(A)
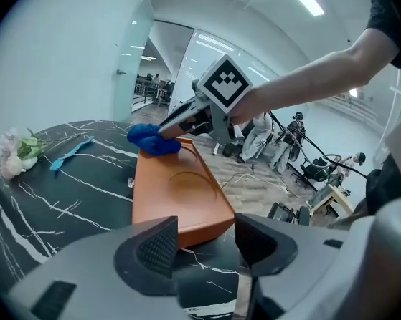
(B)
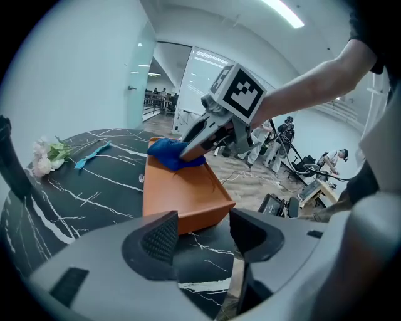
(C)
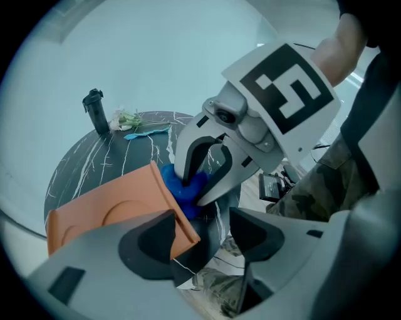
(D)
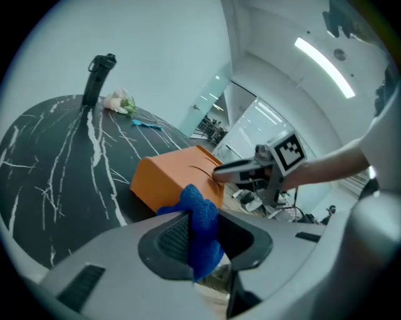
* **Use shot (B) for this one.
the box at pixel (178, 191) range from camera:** 0.12 metres.
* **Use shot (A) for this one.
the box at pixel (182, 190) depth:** 0.16 metres.
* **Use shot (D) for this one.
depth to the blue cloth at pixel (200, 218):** 0.09 metres.
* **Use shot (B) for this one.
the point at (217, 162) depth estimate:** 1.93 metres.
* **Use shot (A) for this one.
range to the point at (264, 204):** 1.38 metres.
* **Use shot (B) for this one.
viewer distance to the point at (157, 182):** 0.13 metres.
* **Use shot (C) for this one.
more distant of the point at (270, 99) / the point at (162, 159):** The point at (162, 159).
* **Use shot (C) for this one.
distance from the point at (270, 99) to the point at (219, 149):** 0.26 metres.
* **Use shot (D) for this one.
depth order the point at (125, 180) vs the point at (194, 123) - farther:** The point at (194, 123).
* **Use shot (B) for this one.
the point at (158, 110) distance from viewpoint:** 4.16 metres.
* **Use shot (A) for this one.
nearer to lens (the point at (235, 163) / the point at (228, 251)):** The point at (228, 251).
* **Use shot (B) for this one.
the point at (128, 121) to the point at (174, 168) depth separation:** 1.43 metres.
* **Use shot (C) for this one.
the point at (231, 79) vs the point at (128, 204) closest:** The point at (231, 79).
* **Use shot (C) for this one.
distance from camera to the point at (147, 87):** 0.73 metres.
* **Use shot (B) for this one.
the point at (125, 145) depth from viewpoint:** 0.32 metres.
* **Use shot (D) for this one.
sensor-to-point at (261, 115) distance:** 2.14 metres.
